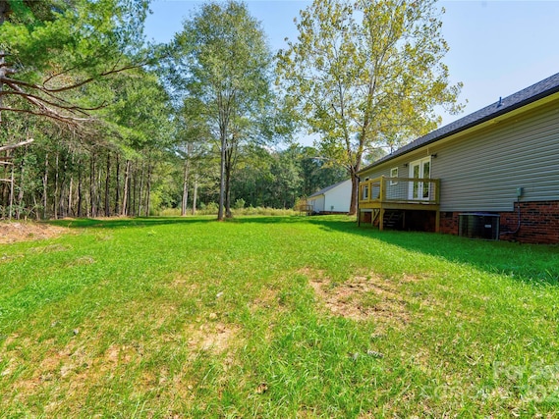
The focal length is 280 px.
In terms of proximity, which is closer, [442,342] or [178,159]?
[442,342]

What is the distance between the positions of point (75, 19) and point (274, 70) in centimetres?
1130

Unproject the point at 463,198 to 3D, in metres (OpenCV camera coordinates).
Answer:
(6.10, -0.36, 9.32)

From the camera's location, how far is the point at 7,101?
10.3 meters

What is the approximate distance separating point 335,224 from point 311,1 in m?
13.9

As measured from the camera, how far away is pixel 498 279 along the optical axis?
11.4ft

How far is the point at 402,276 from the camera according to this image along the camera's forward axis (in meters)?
3.74

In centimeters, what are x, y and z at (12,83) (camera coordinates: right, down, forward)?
(-800, -377, 842)

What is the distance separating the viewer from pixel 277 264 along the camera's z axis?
454 cm

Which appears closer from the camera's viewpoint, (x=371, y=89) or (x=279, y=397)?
(x=279, y=397)

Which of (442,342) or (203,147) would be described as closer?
(442,342)

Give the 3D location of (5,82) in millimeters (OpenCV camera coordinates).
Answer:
(-8101, -3745, 8310)

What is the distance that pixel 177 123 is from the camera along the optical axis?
52.8 ft

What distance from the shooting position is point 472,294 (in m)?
2.96

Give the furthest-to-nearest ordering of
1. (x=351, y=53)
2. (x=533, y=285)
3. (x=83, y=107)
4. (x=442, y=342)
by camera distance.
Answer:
(x=351, y=53) → (x=83, y=107) → (x=533, y=285) → (x=442, y=342)

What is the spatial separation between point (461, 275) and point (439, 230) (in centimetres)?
774

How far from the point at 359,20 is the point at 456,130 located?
39.0 feet

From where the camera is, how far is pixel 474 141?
353 inches

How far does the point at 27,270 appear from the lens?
4.04 meters

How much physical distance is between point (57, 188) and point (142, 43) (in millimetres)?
13163

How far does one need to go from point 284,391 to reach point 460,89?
68.5ft

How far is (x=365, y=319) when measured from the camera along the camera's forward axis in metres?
2.50

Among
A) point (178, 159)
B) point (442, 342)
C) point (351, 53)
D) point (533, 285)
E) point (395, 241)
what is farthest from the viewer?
point (178, 159)
